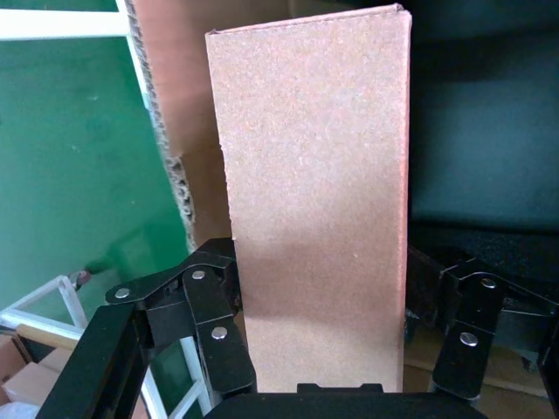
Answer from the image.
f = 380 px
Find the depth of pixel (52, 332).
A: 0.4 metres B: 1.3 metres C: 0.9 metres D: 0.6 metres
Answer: B: 1.3 metres
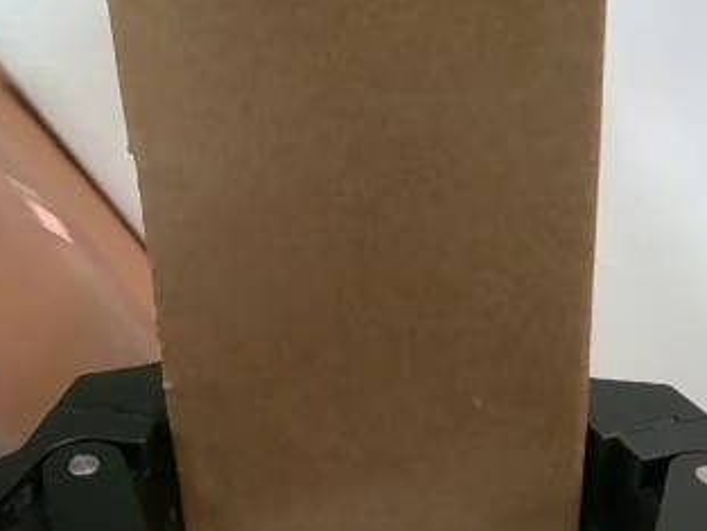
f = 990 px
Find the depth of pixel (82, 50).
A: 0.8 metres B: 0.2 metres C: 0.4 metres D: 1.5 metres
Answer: C: 0.4 metres
